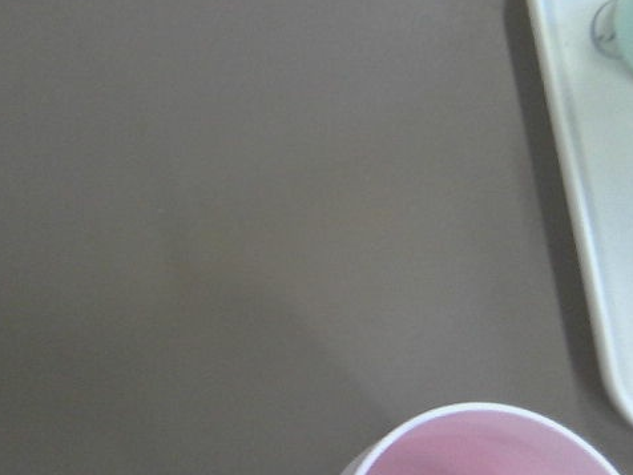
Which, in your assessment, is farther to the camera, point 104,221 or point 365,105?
point 365,105

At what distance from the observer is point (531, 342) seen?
0.850 feet

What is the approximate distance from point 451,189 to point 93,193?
0.147 meters

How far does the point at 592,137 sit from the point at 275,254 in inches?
5.77

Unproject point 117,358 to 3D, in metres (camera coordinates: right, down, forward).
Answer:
(-0.077, 0.047, 0.236)

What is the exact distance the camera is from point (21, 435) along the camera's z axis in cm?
22.8

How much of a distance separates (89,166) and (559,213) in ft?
0.644

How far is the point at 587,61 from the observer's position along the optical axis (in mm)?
277

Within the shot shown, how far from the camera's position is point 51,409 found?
23.1cm

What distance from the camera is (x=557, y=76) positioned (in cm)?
27.5

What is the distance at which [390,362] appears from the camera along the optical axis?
251mm

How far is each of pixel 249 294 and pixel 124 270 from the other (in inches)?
1.97

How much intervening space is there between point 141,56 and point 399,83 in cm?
11.0

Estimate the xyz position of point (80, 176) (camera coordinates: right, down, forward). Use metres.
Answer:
(-0.095, -0.025, 0.243)

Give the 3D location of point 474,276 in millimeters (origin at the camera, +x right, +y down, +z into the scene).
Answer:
(65, 16, 260)

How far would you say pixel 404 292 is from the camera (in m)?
0.255

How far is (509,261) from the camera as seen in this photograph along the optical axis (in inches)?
10.33

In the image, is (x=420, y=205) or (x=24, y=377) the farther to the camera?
(x=420, y=205)

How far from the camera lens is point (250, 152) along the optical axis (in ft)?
0.833

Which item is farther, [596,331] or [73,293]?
[596,331]

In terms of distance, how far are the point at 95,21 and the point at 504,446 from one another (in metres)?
0.223
